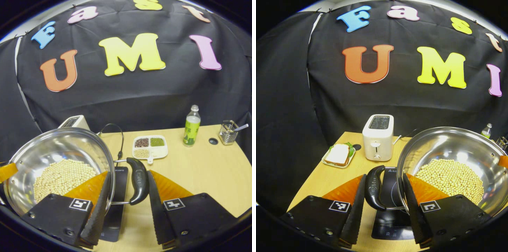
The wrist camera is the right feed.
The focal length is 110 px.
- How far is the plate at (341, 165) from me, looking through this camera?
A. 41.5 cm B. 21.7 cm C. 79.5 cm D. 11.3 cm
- A. 41.5 cm
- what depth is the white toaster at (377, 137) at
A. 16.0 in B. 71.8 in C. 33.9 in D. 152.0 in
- A. 16.0 in
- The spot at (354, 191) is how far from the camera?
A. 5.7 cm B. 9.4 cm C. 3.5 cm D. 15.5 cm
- B. 9.4 cm
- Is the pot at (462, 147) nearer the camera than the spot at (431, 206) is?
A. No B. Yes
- A. No
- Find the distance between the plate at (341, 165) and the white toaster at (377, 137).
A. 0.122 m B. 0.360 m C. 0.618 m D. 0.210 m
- D. 0.210 m
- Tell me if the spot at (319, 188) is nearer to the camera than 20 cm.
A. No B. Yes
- A. No
